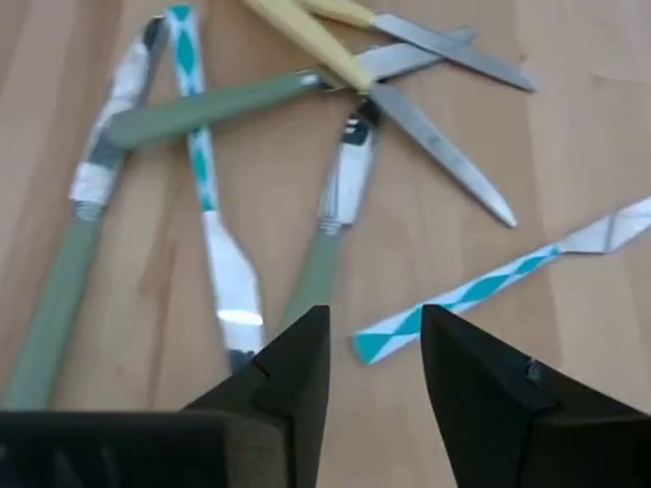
Question: Work out how far left or right the yellow-handled knife at (452, 156) is from the claw.
1) left by 0.054 m
2) right by 0.054 m
Answer: 2) right by 0.054 m

Question: What lateral offset do the fingertips have to make up to be aligned with the green-handled knife at (29, 391)?
1) left by 0.126 m
2) right by 0.126 m
Answer: 1) left by 0.126 m

Question: please estimate depth for the green-handled knife at (29, 391)
1) 0.166 m
2) 0.111 m
3) 0.249 m
Answer: 1) 0.166 m

Question: vertical distance from gripper axis to the yellow-handled knife at (452, 156) (gripper frame)?
Answer: up by 0.018 m

Question: does the tool need to go right to center on the blue-patterned knife at (620, 225)
1) No
2) Yes
Answer: 2) Yes

